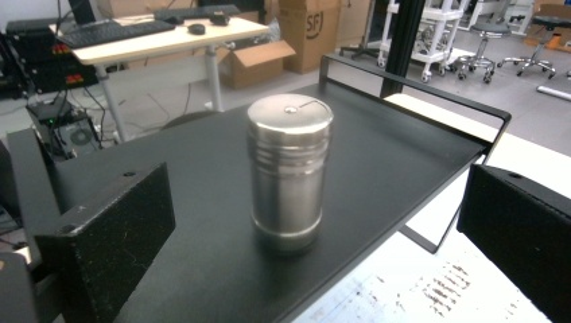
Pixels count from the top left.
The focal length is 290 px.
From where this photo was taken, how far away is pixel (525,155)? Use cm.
52.8 centimetres
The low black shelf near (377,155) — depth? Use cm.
24.7 centimetres
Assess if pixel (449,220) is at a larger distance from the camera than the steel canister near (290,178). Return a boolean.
true
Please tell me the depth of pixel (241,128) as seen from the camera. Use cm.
27.6 centimetres
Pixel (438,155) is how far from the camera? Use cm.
25.0 centimetres
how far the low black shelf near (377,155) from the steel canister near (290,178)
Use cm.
13.8 centimetres
